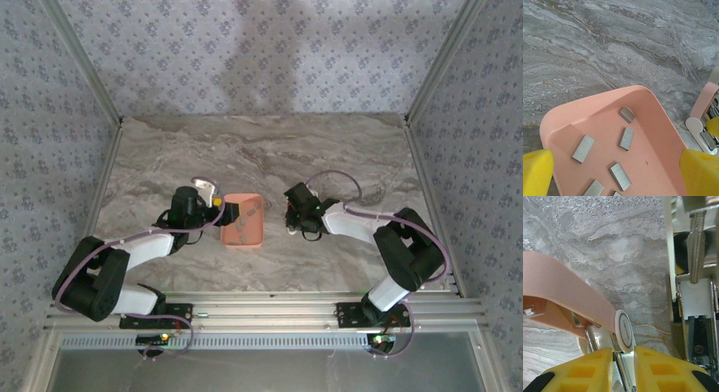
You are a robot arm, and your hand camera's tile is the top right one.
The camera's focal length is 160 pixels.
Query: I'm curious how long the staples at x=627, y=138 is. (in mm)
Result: Measured end to end, the staples at x=627, y=138 is approximately 25 mm.
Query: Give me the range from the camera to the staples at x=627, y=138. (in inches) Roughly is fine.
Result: Looking through the camera, the staples at x=627, y=138 is about 7 in away.
